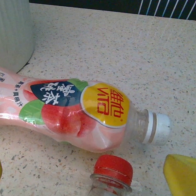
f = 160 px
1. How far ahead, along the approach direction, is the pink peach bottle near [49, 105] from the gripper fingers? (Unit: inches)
2.1 in
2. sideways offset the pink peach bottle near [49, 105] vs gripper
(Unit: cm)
left by 2.6 cm
